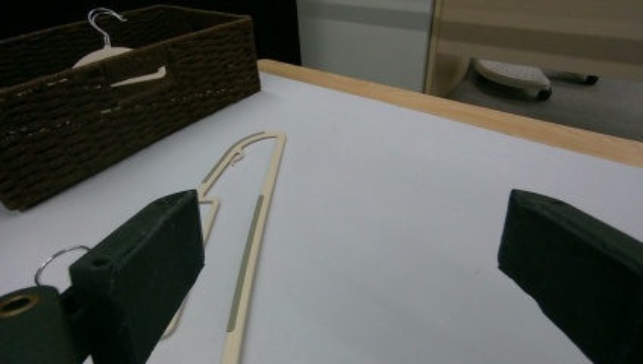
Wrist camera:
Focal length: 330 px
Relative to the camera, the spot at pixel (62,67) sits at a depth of 55.1 centimetres.
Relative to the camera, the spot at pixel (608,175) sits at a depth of 33.6 centimetres.
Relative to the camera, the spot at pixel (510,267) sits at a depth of 9.1 centimetres.
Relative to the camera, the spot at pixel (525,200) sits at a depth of 8.5 centimetres.
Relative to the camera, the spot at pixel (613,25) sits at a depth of 105.0 centimetres.
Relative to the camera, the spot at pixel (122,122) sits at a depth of 41.1 centimetres.
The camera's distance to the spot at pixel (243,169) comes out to 40.0 centimetres.
